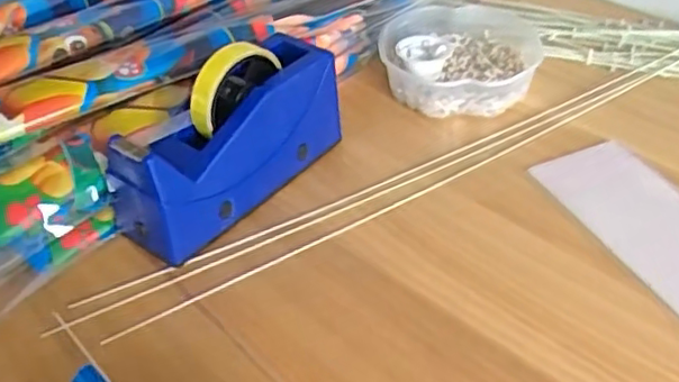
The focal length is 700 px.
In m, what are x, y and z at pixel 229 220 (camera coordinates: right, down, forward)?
(-0.087, 0.024, 0.550)

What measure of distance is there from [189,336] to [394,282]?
151 mm

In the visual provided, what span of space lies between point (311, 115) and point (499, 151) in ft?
0.58

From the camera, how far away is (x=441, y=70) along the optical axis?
2.222ft

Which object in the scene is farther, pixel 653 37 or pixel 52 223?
pixel 653 37

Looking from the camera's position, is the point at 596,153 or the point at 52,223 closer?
the point at 52,223

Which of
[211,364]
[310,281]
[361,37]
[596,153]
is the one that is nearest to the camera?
[211,364]

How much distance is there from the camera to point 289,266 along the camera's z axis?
53.0cm

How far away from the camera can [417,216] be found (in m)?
0.57

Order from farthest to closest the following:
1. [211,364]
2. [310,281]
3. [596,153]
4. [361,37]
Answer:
[361,37] > [596,153] > [310,281] > [211,364]

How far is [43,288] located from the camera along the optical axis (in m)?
0.52

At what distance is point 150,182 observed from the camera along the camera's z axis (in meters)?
0.49

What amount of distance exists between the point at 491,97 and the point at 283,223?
0.774ft

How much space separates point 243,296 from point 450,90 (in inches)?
11.14

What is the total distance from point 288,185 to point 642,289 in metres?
0.29

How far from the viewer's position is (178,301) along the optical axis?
504 millimetres

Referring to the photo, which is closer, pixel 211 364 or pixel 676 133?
pixel 211 364

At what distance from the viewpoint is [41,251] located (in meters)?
0.52

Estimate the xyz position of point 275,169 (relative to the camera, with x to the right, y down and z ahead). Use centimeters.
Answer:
(-5.2, -1.8, 56.8)

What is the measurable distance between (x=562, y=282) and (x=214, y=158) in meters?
0.27

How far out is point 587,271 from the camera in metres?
0.52

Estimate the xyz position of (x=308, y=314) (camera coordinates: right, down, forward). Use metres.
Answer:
(-0.022, 0.086, 0.487)

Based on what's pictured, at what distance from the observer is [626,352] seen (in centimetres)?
46.1
